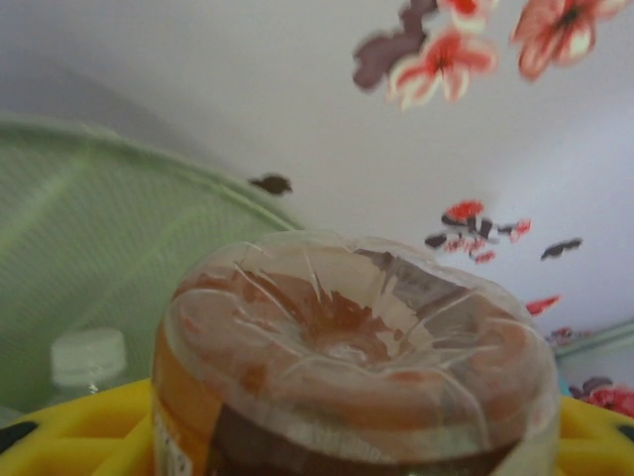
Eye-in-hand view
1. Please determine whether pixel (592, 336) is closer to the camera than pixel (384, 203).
Nope.
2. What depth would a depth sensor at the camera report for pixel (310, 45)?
7 inches.
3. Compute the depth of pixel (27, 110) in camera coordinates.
8 inches.
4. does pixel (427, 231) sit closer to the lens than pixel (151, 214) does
Nope.
